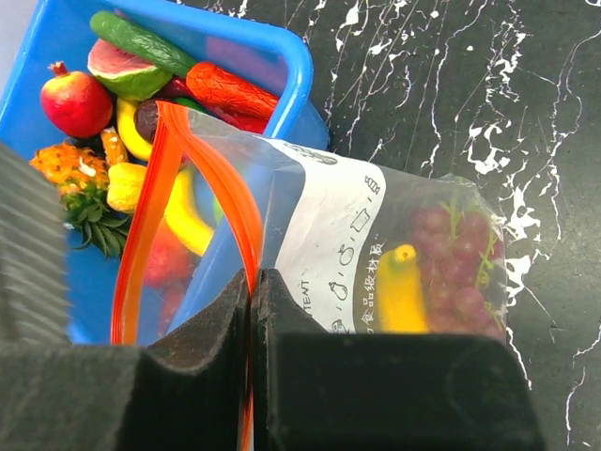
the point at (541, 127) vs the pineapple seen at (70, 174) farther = The pineapple seen at (70, 174).
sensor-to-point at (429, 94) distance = 36.1cm.
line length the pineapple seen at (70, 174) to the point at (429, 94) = 39.1cm.
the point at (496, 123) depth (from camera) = 33.4cm.
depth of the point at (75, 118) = 43.5cm.
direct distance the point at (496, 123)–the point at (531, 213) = 7.7cm.
